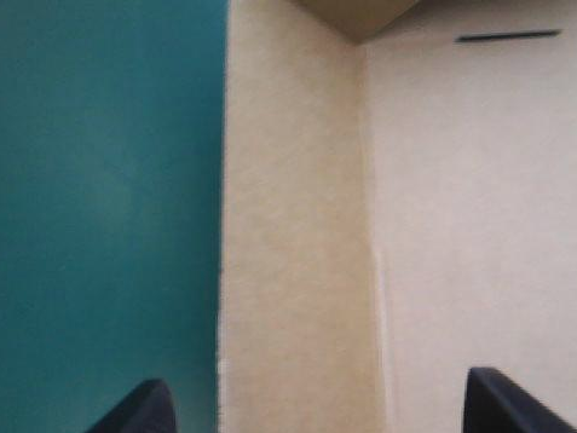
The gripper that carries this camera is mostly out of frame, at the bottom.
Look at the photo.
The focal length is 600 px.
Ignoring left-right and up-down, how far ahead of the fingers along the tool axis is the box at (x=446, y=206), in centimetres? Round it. About 22 cm.
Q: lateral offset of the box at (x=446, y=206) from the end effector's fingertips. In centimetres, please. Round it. 7 cm to the right.
